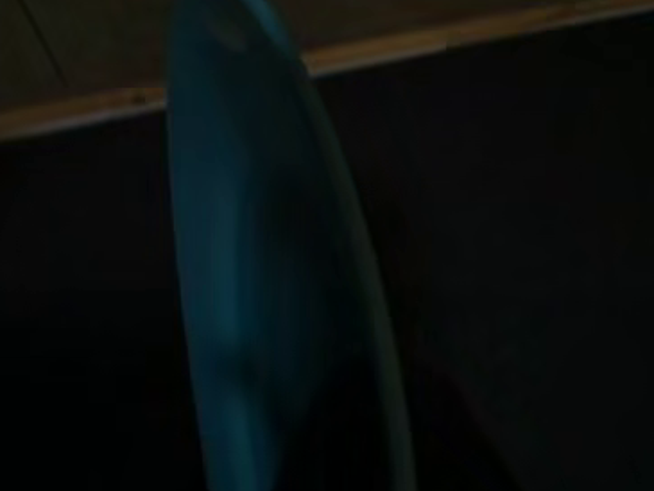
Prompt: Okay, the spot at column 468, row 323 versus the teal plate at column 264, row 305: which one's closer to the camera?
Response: The teal plate at column 264, row 305

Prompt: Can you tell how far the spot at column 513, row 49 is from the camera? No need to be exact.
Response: ~69 cm

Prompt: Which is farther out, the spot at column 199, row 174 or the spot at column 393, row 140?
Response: The spot at column 393, row 140

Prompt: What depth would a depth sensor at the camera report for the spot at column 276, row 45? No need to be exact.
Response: ~10 cm

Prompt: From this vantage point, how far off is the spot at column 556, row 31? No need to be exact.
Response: ~69 cm

